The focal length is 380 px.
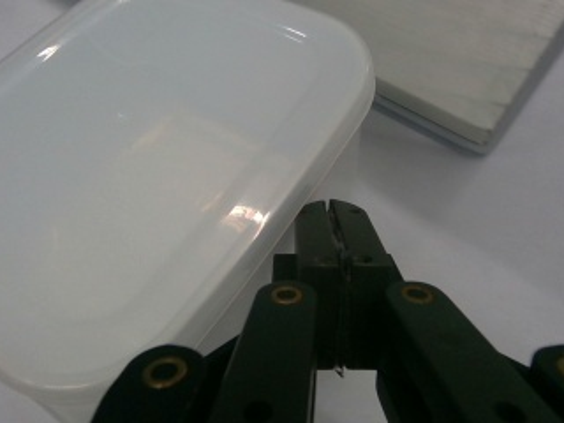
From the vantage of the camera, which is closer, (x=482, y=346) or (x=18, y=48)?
(x=482, y=346)

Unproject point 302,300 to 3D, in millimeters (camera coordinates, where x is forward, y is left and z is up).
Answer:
(71, -4, -16)

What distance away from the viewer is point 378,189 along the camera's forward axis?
0.560 ft

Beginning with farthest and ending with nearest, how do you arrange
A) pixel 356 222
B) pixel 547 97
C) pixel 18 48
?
1. pixel 18 48
2. pixel 547 97
3. pixel 356 222

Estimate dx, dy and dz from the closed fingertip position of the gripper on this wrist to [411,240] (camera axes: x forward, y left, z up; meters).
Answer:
(0.047, -0.041, -0.006)

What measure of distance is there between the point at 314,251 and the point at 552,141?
0.502 ft

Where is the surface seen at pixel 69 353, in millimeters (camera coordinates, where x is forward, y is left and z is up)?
(139, 76, -51)

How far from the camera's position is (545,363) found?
55 millimetres

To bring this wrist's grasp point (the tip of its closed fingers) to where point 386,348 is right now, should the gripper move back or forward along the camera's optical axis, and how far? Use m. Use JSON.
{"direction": "back", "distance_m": 0.039}

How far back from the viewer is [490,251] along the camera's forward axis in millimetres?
154

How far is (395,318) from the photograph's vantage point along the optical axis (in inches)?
2.63

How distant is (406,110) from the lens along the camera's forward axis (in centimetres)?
18.0

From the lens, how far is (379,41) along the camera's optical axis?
190 millimetres

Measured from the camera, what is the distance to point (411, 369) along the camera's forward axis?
60 mm

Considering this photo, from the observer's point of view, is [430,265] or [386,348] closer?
[386,348]

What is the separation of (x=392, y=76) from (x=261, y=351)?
158 millimetres

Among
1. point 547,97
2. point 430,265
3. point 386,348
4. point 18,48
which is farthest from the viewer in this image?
point 18,48

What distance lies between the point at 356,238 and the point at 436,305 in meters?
0.026

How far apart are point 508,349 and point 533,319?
1.6cm

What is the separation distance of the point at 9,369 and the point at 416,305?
0.463 ft

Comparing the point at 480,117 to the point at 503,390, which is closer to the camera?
the point at 503,390

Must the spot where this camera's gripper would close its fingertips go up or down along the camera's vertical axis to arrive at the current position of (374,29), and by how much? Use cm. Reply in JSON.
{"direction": "up", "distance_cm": 10.0}

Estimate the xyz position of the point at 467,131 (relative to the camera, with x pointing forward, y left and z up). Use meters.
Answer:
(0.166, -0.082, 0.036)

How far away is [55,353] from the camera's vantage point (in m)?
0.139

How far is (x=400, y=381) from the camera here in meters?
0.067

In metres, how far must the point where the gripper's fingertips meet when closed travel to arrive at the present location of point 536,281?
0.097

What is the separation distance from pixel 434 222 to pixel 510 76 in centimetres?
8.0
